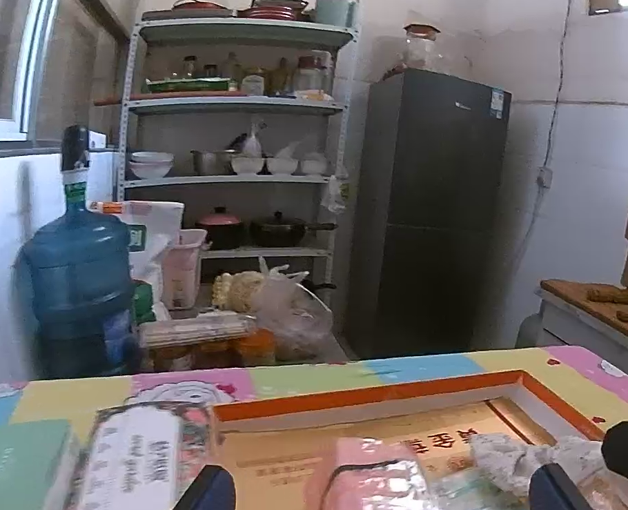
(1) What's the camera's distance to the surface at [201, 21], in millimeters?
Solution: 1639 mm.
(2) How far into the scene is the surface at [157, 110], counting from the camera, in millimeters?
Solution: 1850 mm.
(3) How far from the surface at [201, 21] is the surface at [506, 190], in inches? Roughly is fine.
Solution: 68 in.
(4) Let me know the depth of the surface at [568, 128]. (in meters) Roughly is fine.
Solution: 1.65 m.
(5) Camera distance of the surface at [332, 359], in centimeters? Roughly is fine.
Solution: 106 cm.
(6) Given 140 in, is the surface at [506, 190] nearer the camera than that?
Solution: Yes.
